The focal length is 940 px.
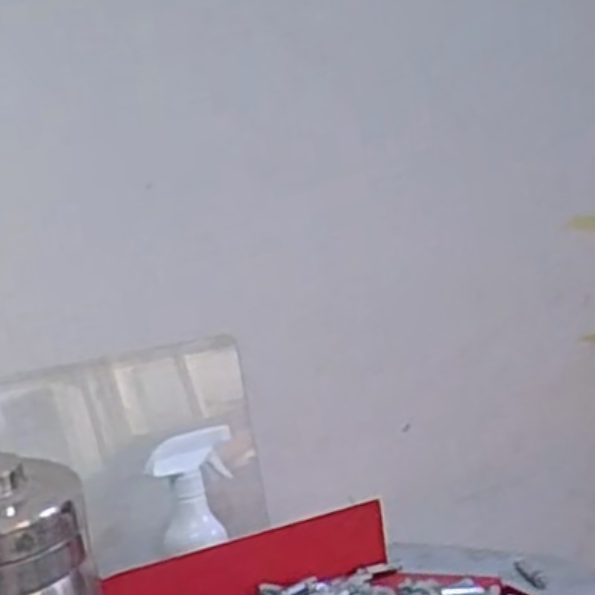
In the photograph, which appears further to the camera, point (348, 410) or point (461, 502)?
point (461, 502)

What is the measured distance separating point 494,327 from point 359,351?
249 millimetres

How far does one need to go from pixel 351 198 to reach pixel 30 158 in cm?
37.4

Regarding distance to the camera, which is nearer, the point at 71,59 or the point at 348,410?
the point at 71,59

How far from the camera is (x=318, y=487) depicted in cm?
100.4

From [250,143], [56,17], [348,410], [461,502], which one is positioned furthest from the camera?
[461,502]

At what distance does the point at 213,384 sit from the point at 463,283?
0.41 meters

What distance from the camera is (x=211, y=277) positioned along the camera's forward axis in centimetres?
93.5

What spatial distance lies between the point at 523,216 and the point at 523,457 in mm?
331

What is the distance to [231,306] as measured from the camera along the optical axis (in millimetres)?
948

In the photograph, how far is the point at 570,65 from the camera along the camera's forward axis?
1255 mm

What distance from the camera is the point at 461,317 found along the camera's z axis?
120.5 centimetres

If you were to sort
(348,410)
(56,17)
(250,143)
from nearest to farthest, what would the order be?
1. (56,17)
2. (250,143)
3. (348,410)

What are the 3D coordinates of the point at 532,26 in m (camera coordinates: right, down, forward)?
(0.306, -0.350, 1.214)

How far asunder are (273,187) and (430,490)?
1.484 feet

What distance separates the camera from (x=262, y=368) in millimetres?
971

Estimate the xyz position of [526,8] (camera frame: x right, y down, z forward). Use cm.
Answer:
(29.4, -36.8, 120.0)

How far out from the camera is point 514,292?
125.1 centimetres

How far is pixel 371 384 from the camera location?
1094 millimetres

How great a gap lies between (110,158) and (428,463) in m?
0.56

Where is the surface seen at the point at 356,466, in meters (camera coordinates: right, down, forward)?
(0.068, 0.194, 1.057)

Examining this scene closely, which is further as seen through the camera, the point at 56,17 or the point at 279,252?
the point at 279,252

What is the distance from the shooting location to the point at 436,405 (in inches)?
46.40
